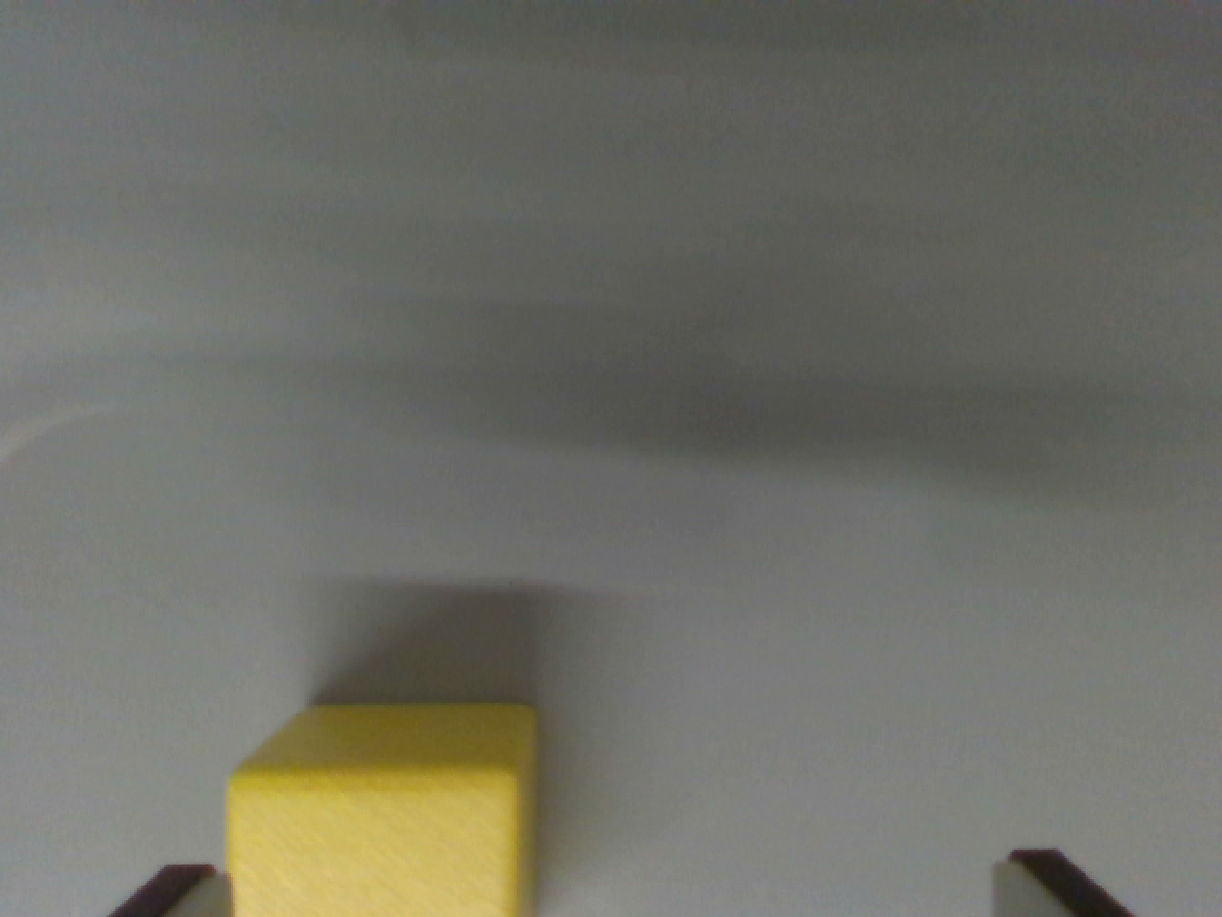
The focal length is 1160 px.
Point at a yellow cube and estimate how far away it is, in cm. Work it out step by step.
Position in the image: (371, 810)
Endpoints: (228, 810), (529, 810)
Span in pixels = 529 - 228 = 301 px
Actual span ≈ 4.5 cm
Distance = focal length × actual span / span in pixels = 1160 × 4.5 / 301 = 17.3 cm
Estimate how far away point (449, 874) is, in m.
0.18
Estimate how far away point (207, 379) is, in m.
0.22
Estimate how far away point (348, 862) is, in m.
0.18
